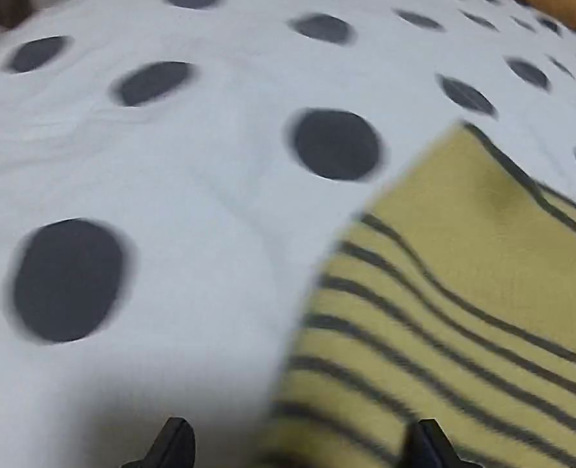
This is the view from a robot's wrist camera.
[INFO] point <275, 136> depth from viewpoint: 23.4 cm
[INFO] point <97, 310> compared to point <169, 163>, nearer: Point <97, 310>
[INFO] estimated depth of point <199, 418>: 13.4 cm
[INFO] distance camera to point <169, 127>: 22.9 cm
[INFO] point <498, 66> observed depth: 37.7 cm
